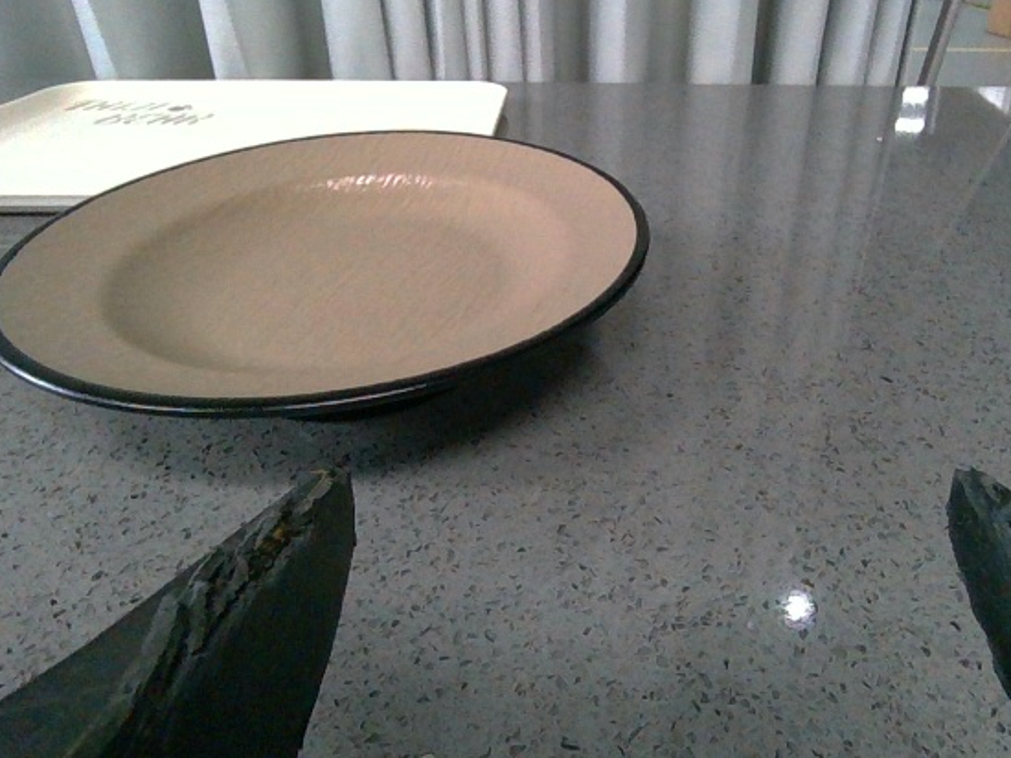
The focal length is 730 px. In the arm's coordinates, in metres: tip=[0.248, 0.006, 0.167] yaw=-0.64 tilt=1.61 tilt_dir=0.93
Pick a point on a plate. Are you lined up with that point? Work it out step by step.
Plate: at (324, 275)
Where the gripper would land if lowered straight down: below the image
Error right in the image ≈ -0.111 m
Error up in the image ≈ 0.193 m
Image right, in the arm's axes = (cos(yaw), sin(yaw)) = (cos(-0.64), sin(-0.64)) = (0.802, -0.597)
Image up, in the arm's axes = (-sin(yaw), cos(yaw)) = (0.597, 0.802)
Move = error right × image right + error up × image up = -0.111 × (0.802, -0.597) + 0.193 × (0.597, 0.802) = (0.026, 0.221) m
New position = tip + move = (0.248, 0.006) + (0.026, 0.221) = (0.274, 0.227) m
Distance to move = √(0.026² + 0.221²) = 0.223 m
Lined up (within 0.02 m)? 0.223 ≥ 0.02, so no
